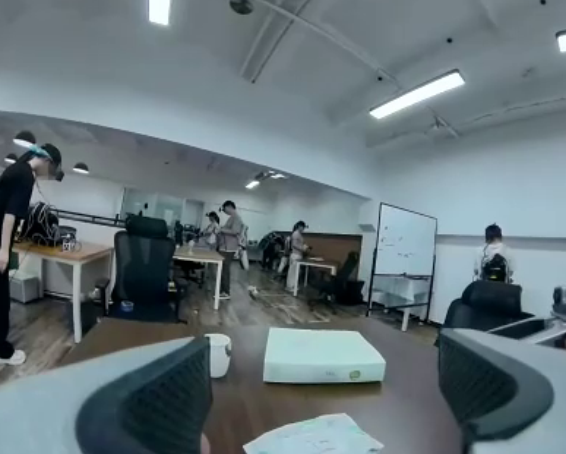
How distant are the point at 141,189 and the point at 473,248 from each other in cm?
626.3

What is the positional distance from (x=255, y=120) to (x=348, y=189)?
1.988 metres

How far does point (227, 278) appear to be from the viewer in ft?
12.178

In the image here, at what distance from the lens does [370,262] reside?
397.1cm

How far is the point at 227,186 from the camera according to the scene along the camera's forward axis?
16.979 feet

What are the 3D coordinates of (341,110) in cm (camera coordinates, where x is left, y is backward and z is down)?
(-97.0, -353.8, -206.6)

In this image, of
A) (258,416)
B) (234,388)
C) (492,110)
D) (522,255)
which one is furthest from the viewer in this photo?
(492,110)

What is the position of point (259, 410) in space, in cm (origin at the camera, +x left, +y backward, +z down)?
(6.5, -39.3, 38.8)

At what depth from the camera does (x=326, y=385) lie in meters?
0.491

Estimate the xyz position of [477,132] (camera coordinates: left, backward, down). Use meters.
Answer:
(-2.887, -2.418, -1.497)

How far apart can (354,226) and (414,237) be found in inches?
69.10

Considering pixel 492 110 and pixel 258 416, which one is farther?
pixel 492 110

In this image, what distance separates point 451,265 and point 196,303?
3877 mm

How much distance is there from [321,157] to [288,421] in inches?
146.48

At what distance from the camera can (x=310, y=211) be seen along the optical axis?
543.6 cm

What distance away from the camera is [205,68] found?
2905mm

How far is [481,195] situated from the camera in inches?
92.02

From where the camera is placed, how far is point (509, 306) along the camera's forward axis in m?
0.676

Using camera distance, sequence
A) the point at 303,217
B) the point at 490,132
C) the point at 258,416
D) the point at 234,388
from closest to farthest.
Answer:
the point at 258,416 → the point at 234,388 → the point at 490,132 → the point at 303,217

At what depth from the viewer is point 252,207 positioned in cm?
539.4

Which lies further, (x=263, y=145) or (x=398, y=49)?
(x=263, y=145)

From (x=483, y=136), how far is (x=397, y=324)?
3.239 m
